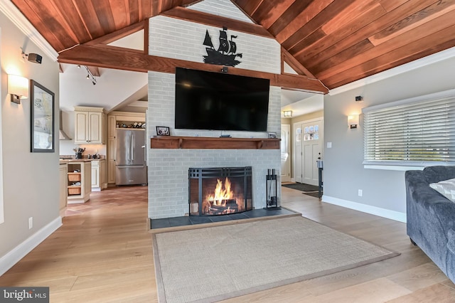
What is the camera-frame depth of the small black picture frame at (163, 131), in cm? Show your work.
Edge pixels: (156, 130), (170, 130)
Real size across the line of sight ~ 21.3 cm
Size in pixels = 170 - 156 = 14 px
Focal length ~ 230 px
Distance from the camera = focal length * real size / size in pixels = 230 * 21.3 / 14 = 349.9 cm
